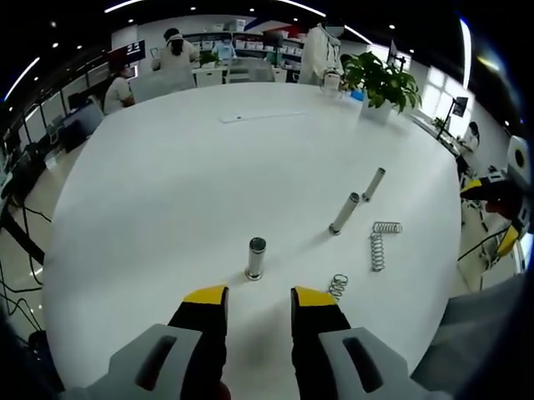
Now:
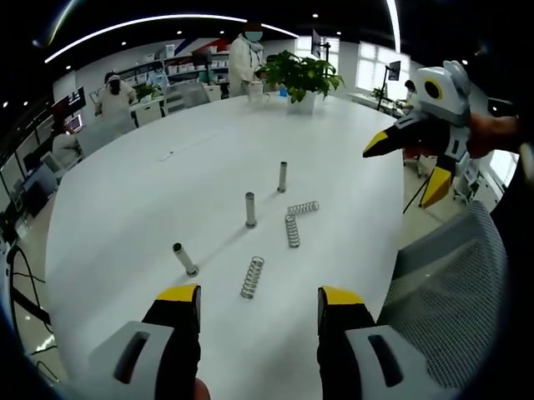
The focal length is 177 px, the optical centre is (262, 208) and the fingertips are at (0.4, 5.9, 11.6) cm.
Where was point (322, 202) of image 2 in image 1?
[405, 225]
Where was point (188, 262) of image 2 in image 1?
[258, 262]
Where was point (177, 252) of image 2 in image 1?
[257, 252]
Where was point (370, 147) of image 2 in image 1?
[467, 189]
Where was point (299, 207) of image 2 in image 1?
[386, 224]
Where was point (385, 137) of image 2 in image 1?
[479, 185]
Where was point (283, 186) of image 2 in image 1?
[370, 195]
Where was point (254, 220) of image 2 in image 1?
[341, 227]
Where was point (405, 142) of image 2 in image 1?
[489, 195]
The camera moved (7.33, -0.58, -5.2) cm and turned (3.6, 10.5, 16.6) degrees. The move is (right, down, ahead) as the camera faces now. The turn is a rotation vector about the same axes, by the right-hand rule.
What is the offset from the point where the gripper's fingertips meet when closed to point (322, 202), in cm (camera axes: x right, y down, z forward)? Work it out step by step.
Same point in image 1: (405, 225)
Lens distortion: too large to triangulate
Depth ≈ 30.5 cm
Right of the camera ≈ 10.8 cm
Down from the camera ≈ -1.1 cm
Offset = (right, down, depth) - fingertips = (10.8, -1.1, 30.5) - (0.4, 5.9, 11.6) = (10.4, -7.0, 18.9) cm
Would closing now pinch that exact spot? no
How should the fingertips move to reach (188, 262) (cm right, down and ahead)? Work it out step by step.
Same point in image 1: (258, 262)
Lens distortion: too large to triangulate
Depth ≈ 18.3 cm
Right of the camera ≈ -8.5 cm
Down from the camera ≈ 6.2 cm
Offset = (right, down, depth) - fingertips = (-8.5, 6.2, 18.3) - (0.4, 5.9, 11.6) = (-8.9, 0.3, 6.7) cm
Would closing now pinch that exact spot? no
